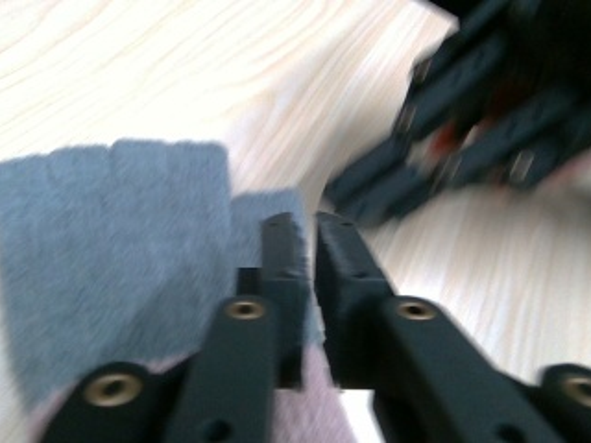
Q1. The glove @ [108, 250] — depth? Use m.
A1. approx. 0.157 metres

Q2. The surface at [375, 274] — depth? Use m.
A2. approx. 0.082 metres

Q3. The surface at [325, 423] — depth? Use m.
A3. approx. 0.132 metres

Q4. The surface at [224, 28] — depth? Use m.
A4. approx. 0.261 metres

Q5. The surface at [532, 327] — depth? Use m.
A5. approx. 0.204 metres

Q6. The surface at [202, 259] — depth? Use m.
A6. approx. 0.168 metres

